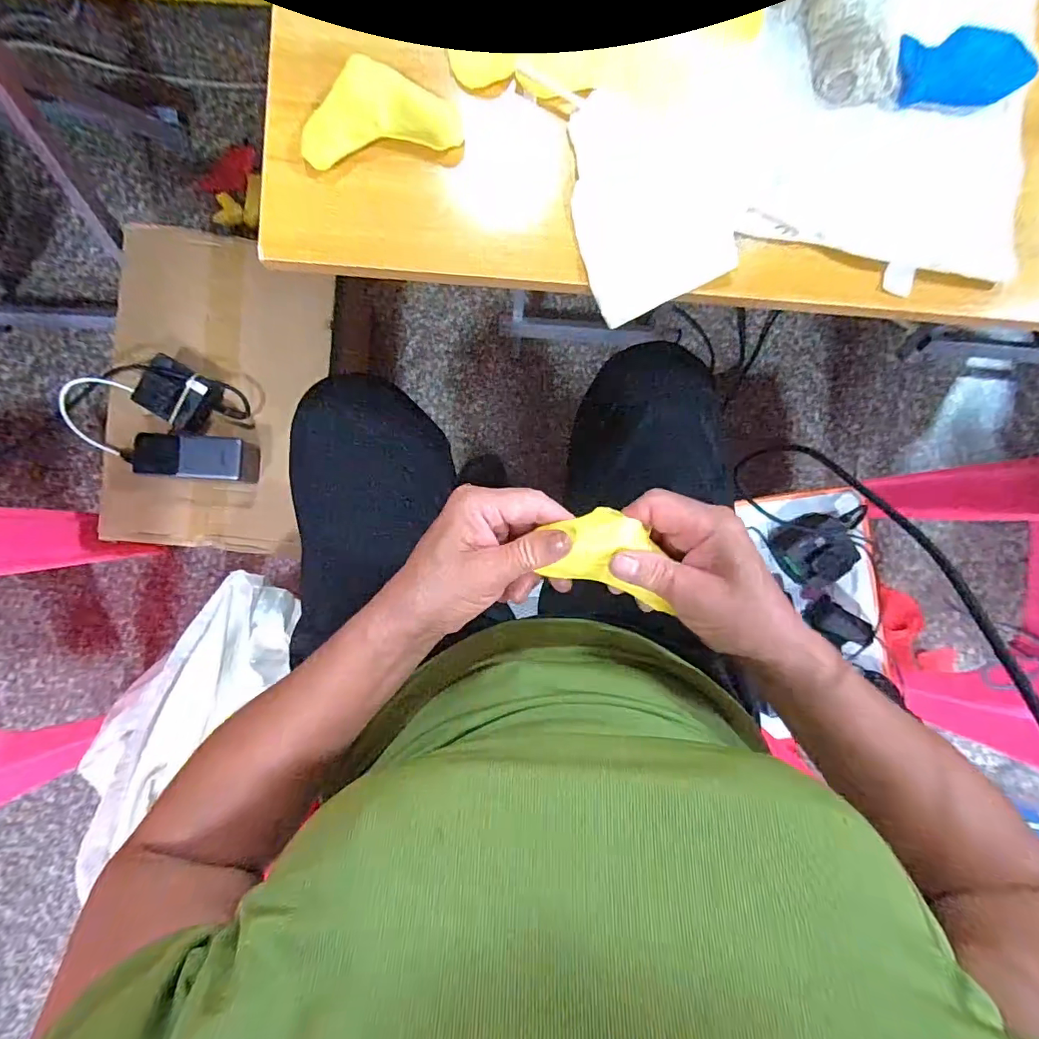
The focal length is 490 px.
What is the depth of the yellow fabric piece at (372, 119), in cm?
33.3
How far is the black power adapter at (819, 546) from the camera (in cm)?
62.9
